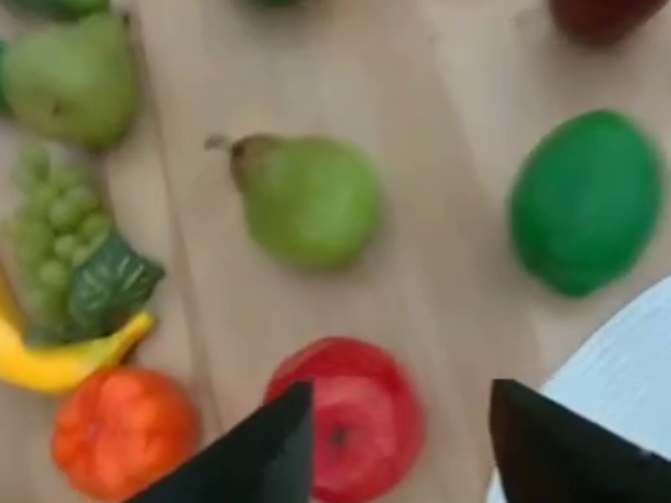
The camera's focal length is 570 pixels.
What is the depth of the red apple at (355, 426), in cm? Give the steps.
Actual span: about 7.5 cm
Edge pixels: (313, 345), (389, 490)
Apparent span = sqrt((389 - 313)^2 + (490 - 345)^2) = 164 px
Distance = focal length * actual span / apparent span = 570 * 7.5 / 164 = 26.1 cm
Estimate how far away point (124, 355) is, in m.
0.36
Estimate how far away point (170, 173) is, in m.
0.38
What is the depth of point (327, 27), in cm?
36.4
